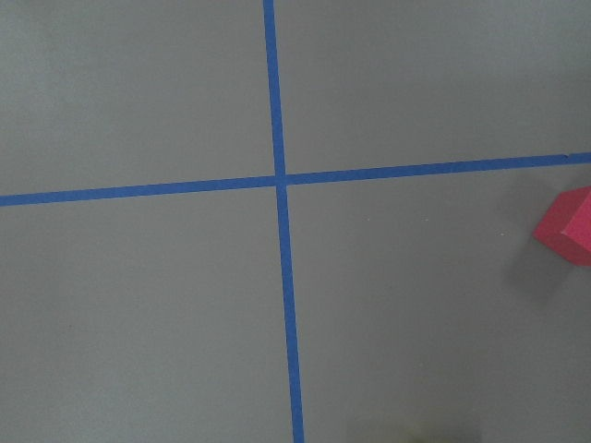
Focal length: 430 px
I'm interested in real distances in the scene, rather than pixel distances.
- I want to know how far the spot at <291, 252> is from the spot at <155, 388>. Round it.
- Approximately 18 cm.
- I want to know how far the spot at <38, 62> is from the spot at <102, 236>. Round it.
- Approximately 18 cm.
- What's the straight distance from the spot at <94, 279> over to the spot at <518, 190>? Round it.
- Approximately 41 cm.
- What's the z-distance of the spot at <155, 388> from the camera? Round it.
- Approximately 40 cm.
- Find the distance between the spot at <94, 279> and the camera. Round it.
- Approximately 41 cm.
